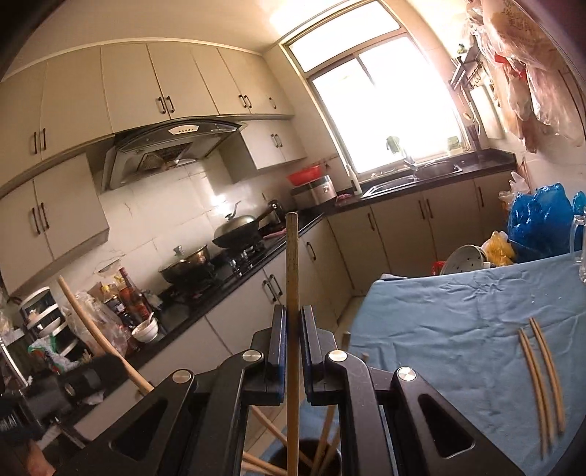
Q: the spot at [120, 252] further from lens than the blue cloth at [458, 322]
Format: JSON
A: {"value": true}
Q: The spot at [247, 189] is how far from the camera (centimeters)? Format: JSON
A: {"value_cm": 183.9}
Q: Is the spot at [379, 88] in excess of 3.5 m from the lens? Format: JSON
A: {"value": false}
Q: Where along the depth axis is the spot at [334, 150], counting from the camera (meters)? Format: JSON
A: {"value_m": 1.897}
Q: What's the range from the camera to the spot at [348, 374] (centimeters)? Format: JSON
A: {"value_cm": 6.9}
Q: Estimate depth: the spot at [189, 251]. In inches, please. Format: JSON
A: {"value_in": 42.7}
